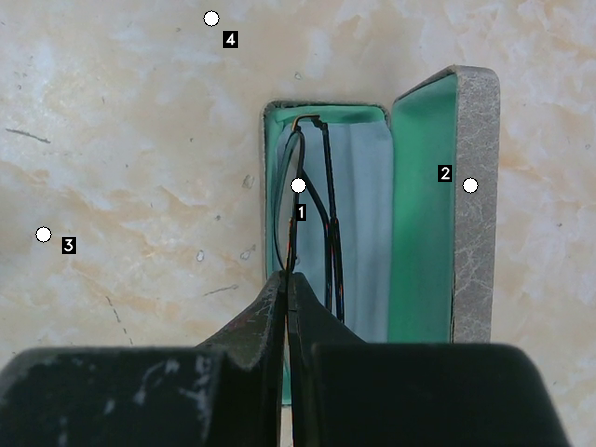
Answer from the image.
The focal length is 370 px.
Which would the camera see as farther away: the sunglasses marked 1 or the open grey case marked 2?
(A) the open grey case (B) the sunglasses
B
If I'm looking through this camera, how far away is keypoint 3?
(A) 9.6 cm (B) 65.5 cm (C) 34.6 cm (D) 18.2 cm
D
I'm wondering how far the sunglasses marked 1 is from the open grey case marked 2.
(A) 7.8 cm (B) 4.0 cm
A
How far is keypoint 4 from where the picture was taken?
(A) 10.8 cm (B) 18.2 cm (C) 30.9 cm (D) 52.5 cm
B
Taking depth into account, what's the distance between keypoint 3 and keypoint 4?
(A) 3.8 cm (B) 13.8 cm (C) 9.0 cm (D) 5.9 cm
B
